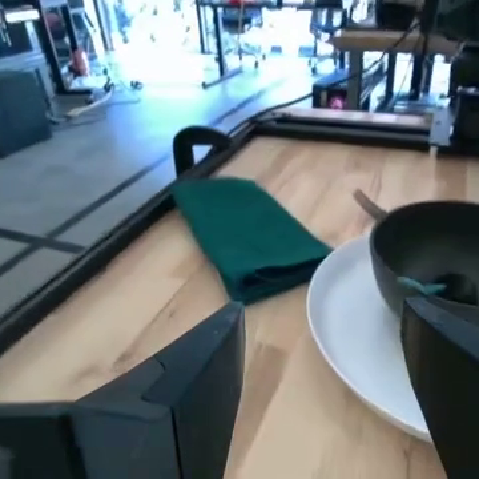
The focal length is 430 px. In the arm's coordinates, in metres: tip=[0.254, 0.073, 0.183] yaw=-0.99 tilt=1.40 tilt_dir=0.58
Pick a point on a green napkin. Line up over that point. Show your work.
Green napkin: at (264, 252)
Spot straight below the gripper: below the image
Error right in the image ≈ -0.030 m
Error up in the image ≈ 0.294 m
Image right, in the arm's axes = (cos(yaw), sin(yaw)) = (cos(-0.99), sin(-0.99)) = (0.549, -0.836)
Image up, in the arm's axes = (-sin(yaw), cos(yaw)) = (0.836, 0.549)
Move = error right × image right + error up × image up = -0.030 × (0.549, -0.836) + 0.294 × (0.836, 0.549) = (0.229, 0.186) m
New position = tip + move = (0.254, 0.073) + (0.229, 0.186) = (0.483, 0.259) m
Length of the move = √(0.229² + 0.186²) = 0.295 m
Lined up before moving (within 0.02 m)? 0.295 ≥ 0.02, so no
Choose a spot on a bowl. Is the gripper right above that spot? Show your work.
Bowl: at (465, 245)
Spot straight below the gripper: below the image
Error right in the image ≈ 0.155 m
Error up in the image ≈ 0.253 m
Image right, in the arm's axes = (cos(yaw), sin(yaw)) = (cos(-0.99), sin(-0.99)) = (0.549, -0.836)
Image up, in the arm's axes = (-sin(yaw), cos(yaw)) = (0.836, 0.549)
Move = error right × image right + error up × image up = 0.155 × (0.549, -0.836) + 0.253 × (0.836, 0.549) = (0.297, 0.009) m
New position = tip + move = (0.254, 0.073) + (0.297, 0.009) = (0.551, 0.082) m
Length of the move = √(0.297² + 0.009²) = 0.297 m
Lined up (within 0.02 m)? 0.297 ≥ 0.02, so no
